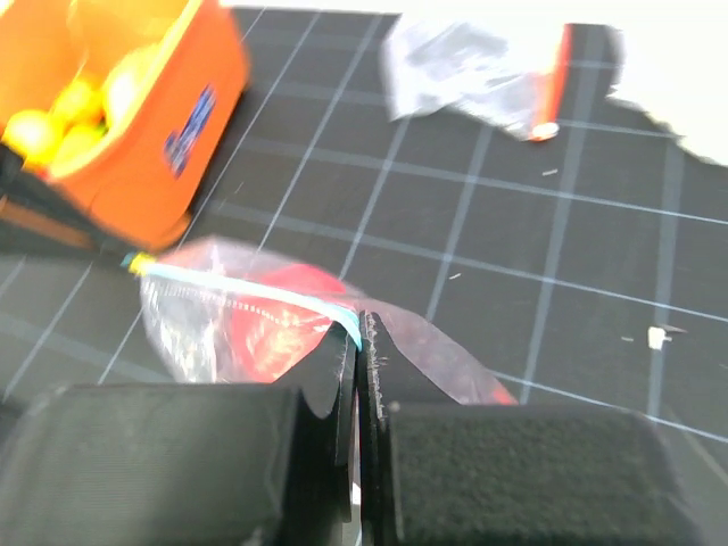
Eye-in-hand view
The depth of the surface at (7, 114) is 56.1 cm.
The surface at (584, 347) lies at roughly 41.3 cm from the camera.
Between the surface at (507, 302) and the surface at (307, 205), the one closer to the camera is the surface at (507, 302).
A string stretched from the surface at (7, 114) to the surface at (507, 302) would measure 65.2 cm.
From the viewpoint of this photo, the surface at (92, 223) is 22.7 cm away.
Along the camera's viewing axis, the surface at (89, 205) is 43.6 cm out.
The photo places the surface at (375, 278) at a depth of 48.1 cm.
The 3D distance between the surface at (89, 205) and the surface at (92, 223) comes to 25.1 cm.
